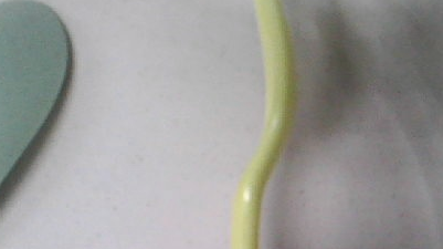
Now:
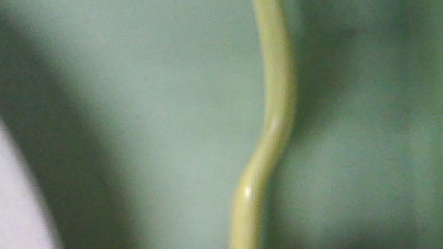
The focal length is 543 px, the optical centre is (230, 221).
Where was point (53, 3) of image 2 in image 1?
out of view
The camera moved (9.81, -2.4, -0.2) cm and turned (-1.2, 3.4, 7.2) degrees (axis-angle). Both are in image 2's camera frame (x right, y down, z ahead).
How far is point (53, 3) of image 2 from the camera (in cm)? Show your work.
In image 1: out of view, so can't triangulate
Estimated depth ≈ 13.9 cm
